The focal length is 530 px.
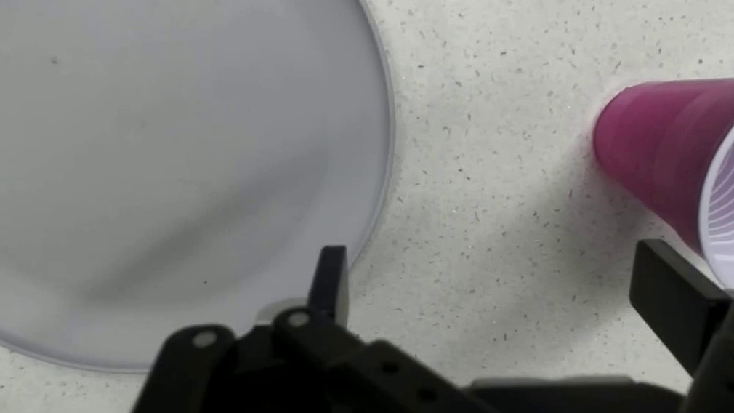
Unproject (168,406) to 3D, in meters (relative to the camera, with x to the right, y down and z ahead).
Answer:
(-0.034, 0.034, 0.092)

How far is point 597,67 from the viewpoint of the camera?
0.27 metres

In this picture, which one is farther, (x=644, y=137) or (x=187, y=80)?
(x=187, y=80)

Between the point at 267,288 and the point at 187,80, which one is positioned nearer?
the point at 187,80

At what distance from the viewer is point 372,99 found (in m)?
0.27

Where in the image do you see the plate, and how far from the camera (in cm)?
(139,131), 26.7 cm

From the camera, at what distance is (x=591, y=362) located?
0.33 m

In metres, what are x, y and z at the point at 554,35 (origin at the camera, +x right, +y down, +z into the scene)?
(0.096, -0.087, 0.268)

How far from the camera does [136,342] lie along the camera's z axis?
29.3 cm

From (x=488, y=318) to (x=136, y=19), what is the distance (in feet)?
0.80

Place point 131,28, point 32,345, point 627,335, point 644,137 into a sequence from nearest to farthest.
1. point 644,137
2. point 131,28
3. point 32,345
4. point 627,335

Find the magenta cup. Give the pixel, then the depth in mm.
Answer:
(661, 145), 213 mm

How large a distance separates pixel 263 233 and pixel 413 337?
107 millimetres

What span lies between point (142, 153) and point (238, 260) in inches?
2.83

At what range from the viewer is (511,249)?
301mm

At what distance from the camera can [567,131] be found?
28.3 centimetres

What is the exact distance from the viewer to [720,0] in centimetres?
26.8

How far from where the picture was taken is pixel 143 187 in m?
0.27

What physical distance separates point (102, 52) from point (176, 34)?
0.04 metres
